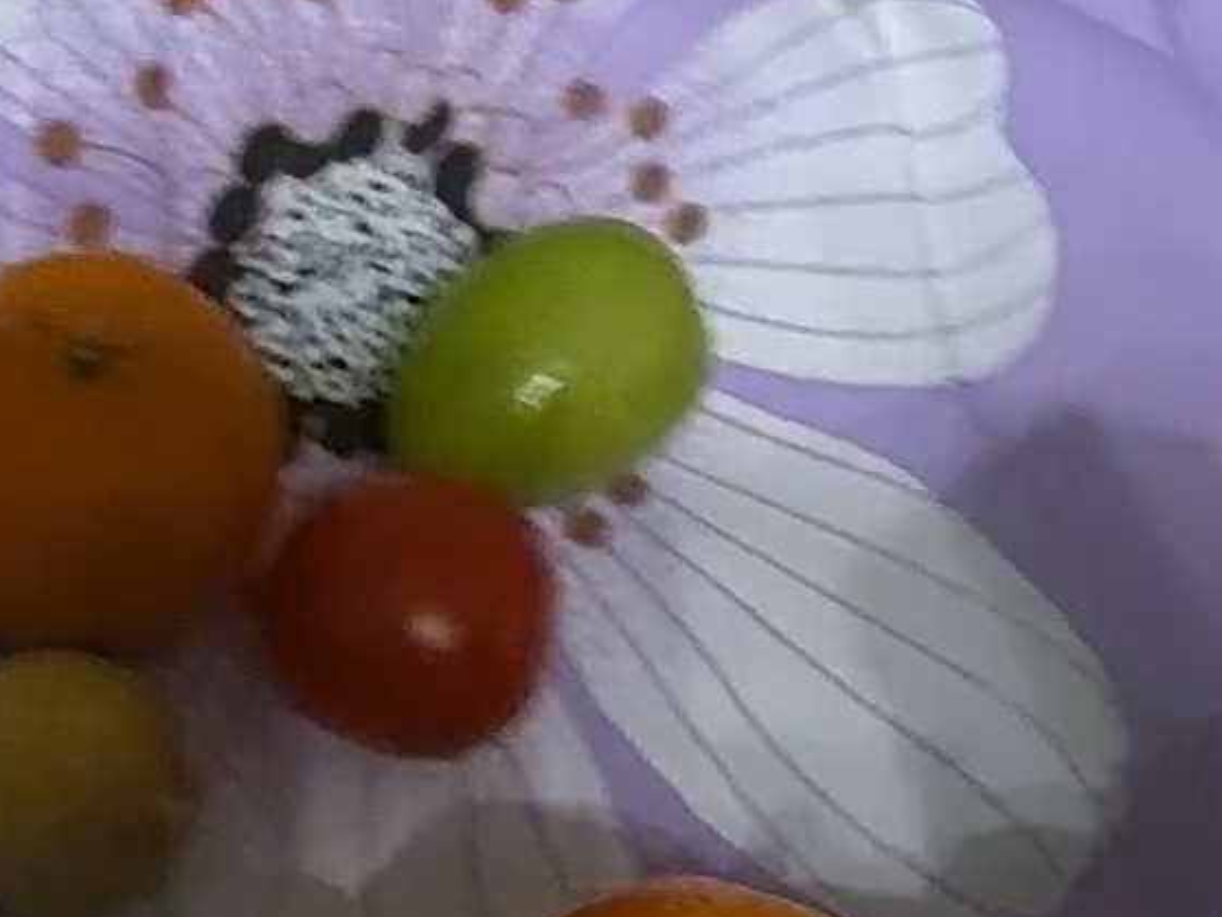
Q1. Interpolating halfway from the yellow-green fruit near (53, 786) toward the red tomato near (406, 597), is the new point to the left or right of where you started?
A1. Right

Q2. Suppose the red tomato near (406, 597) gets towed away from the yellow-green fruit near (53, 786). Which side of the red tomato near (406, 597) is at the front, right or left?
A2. Right

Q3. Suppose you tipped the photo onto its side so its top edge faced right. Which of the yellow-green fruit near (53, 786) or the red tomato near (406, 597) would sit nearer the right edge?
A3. The red tomato

